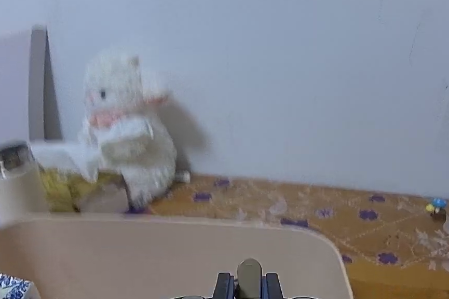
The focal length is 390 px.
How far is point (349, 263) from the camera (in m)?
0.44
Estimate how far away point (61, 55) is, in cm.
64.0
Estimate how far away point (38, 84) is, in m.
0.64
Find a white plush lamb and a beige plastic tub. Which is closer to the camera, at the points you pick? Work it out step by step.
White plush lamb: pixel (122, 124), depth ≈ 53.5 cm
Beige plastic tub: pixel (84, 262), depth ≈ 32.5 cm
Compare the depths: 32.5 < 53.5
Closer: beige plastic tub
